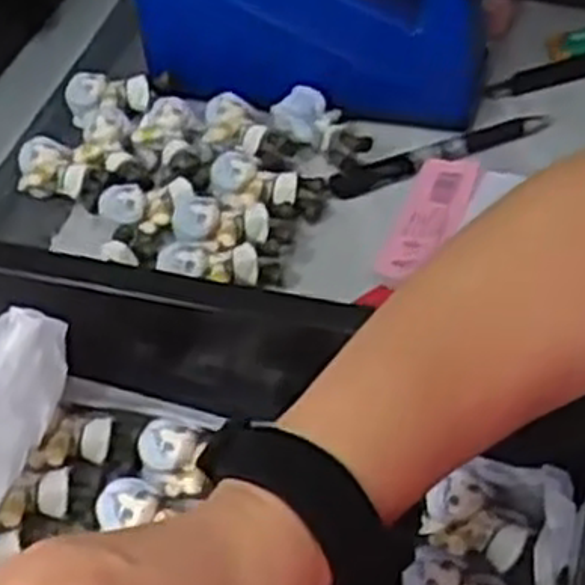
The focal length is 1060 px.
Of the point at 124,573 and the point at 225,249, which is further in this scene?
the point at 225,249

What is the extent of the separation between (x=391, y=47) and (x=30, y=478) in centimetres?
28.5

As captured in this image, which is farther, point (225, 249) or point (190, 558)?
point (225, 249)

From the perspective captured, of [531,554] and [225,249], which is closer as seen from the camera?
[531,554]

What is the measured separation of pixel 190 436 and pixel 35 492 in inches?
2.74

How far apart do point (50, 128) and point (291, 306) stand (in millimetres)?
295

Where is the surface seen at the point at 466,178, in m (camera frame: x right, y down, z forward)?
(0.092, -0.060, 0.560)

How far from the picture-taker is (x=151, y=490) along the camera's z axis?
44.9 cm

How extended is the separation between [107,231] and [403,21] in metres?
0.19

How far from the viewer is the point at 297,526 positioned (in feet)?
1.00

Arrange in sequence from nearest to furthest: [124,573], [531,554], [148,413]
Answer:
[124,573] < [531,554] < [148,413]

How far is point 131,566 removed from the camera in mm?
267

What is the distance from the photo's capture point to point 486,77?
603 mm

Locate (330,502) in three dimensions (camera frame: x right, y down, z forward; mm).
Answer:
(12, 64, 321)

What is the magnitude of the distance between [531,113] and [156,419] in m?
0.28

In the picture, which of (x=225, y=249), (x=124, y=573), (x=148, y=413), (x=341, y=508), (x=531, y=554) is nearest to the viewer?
(x=124, y=573)

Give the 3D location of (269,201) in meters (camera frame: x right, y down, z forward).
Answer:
(-0.012, -0.048, 0.569)

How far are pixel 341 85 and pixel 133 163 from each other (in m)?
0.12

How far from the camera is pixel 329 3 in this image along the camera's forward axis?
562 millimetres

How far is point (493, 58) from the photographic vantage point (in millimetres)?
607

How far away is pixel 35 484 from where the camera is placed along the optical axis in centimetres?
46.3

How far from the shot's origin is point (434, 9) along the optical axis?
1.793 feet

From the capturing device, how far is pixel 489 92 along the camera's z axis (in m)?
0.60
